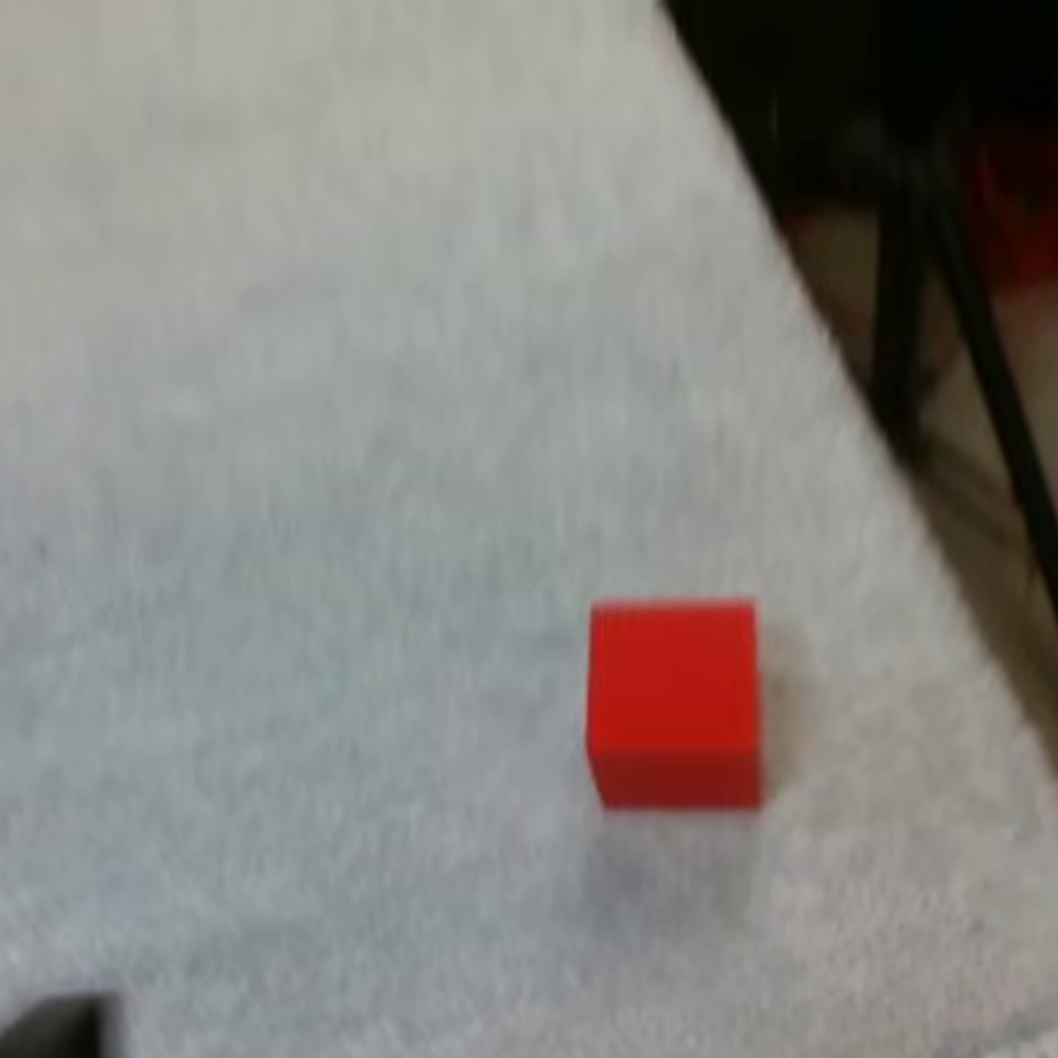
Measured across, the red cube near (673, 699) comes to 32 mm.
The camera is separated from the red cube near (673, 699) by 301 mm.
